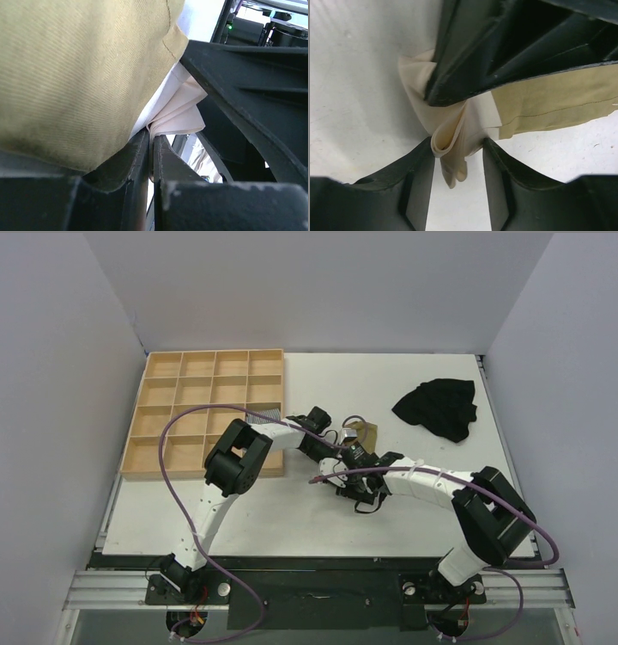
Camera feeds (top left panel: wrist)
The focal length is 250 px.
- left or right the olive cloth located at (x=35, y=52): left
